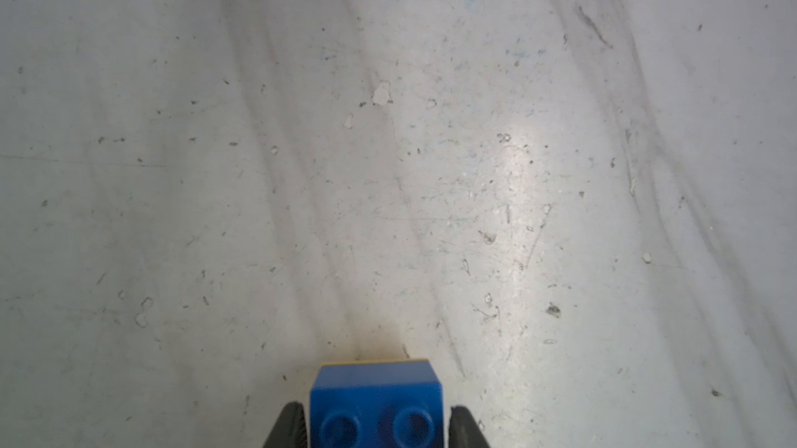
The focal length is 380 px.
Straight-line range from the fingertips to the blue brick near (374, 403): 0.3in.
